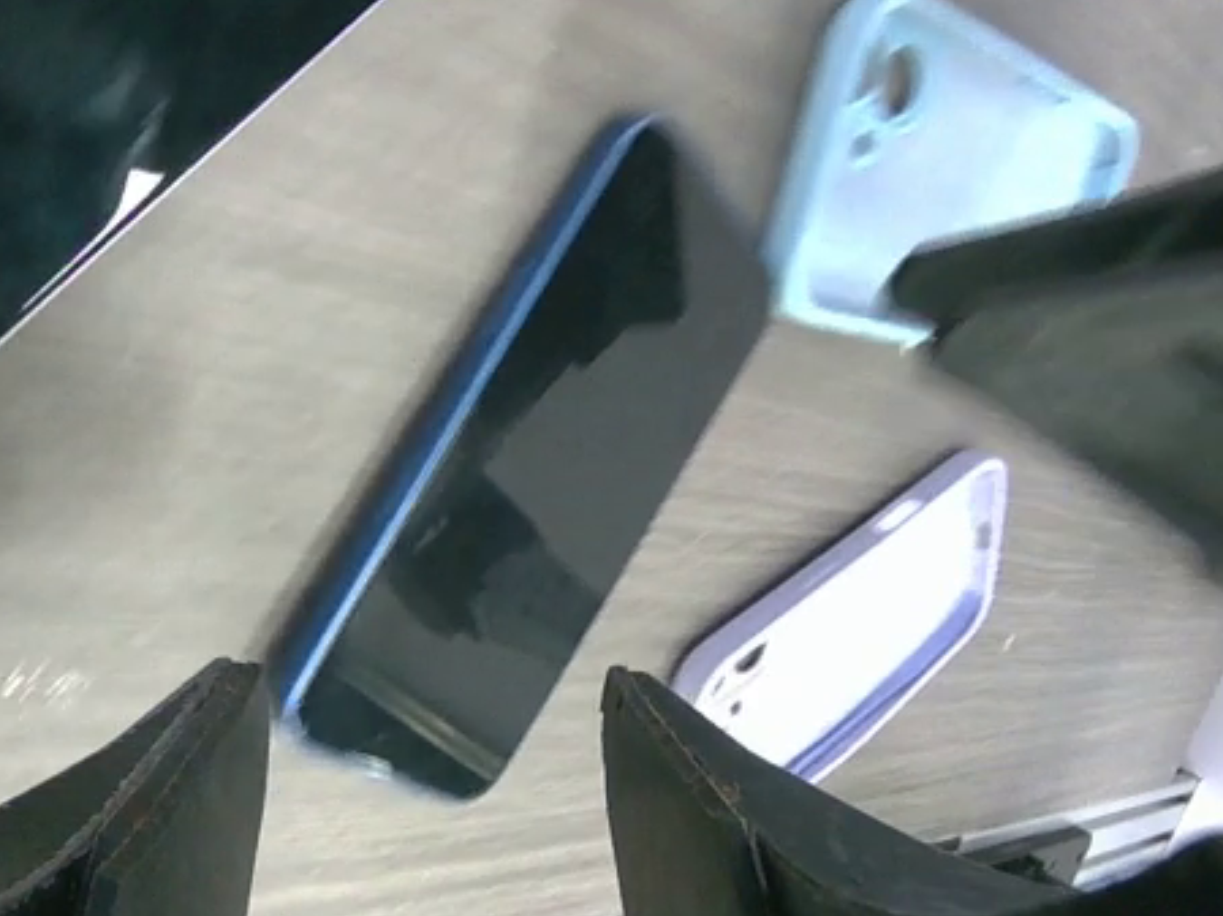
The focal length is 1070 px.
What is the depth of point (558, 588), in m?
0.247
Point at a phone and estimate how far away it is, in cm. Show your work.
Position in the image: (419, 656)
Endpoints: (356, 760), (710, 180)
Apparent size = √((710 - 356)² + (760 - 180)²) = 679 px
Physical size ≈ 14.9 cm
Depth = focal length · physical size / apparent size = 1070 · 14.9 / 679 = 23.5 cm
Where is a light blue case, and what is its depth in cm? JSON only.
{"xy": [938, 131], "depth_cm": 28.2}
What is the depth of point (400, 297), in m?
0.201
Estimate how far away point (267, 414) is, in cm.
19.2
